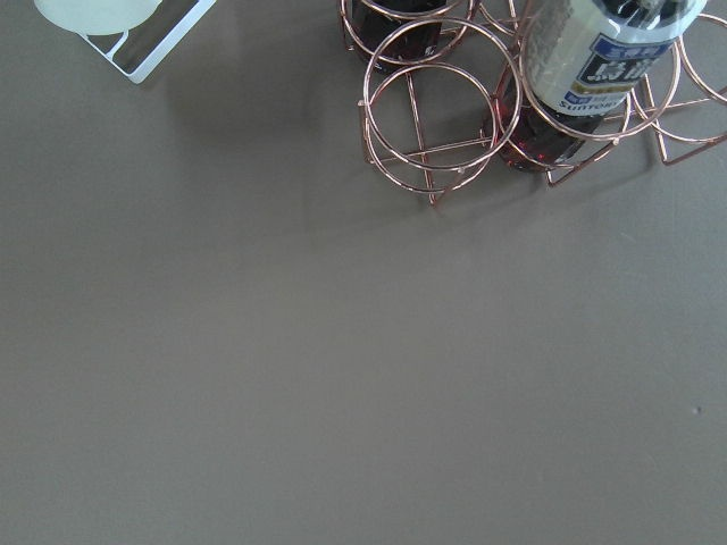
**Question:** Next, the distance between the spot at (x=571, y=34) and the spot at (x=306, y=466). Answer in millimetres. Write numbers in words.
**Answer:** three hundred twenty-four millimetres

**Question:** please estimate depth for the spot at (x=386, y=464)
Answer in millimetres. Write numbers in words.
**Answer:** three hundred ninety millimetres

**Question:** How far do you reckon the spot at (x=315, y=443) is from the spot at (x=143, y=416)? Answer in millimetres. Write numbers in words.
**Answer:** one hundred thirty-one millimetres

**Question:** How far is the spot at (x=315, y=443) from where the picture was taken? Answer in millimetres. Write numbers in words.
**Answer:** three hundred ninety-three millimetres

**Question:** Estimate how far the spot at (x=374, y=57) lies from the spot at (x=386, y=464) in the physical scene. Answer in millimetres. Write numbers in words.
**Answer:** two hundred eighty millimetres

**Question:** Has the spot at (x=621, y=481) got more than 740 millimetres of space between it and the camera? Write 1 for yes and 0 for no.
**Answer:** 0

